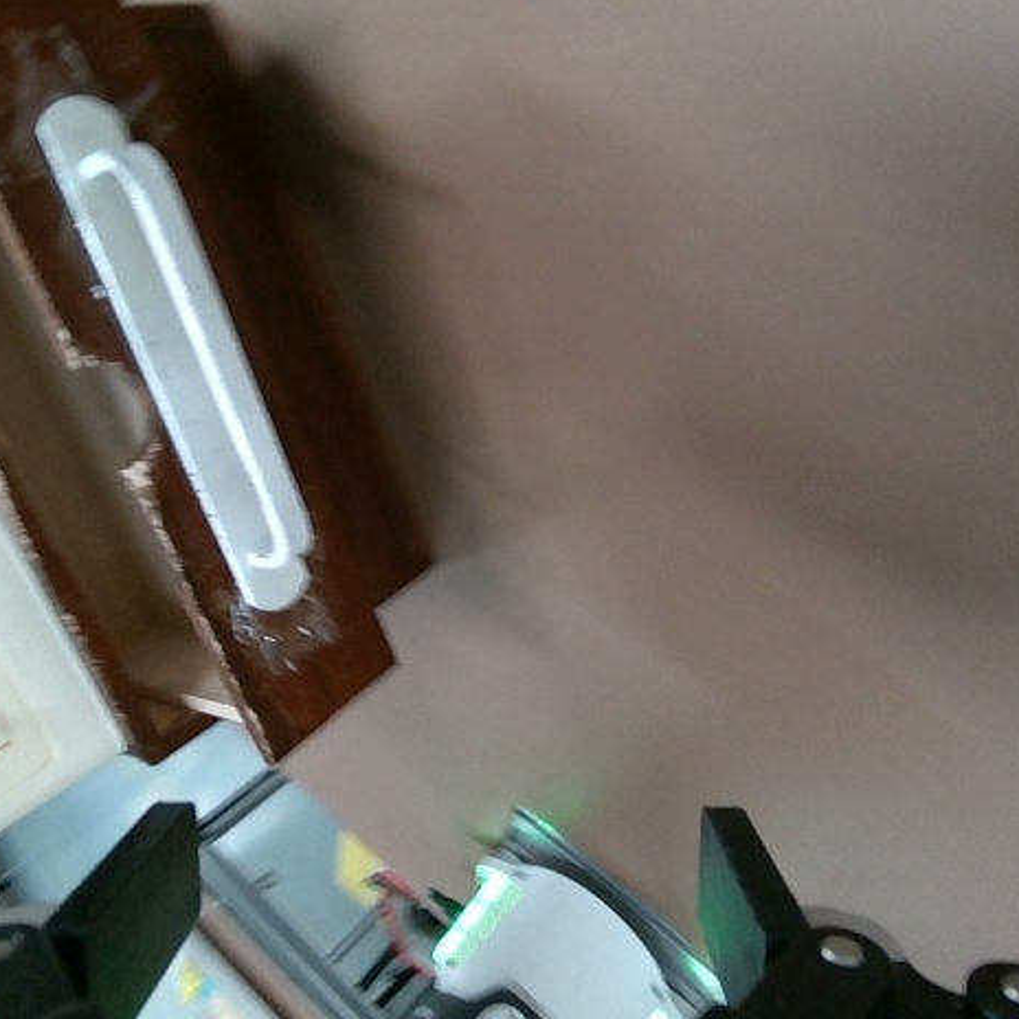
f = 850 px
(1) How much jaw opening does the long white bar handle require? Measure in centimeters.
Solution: Around 3.8cm.
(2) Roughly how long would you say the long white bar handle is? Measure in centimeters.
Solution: Around 20.4cm.
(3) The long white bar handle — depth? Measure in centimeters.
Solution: Around 32.2cm.
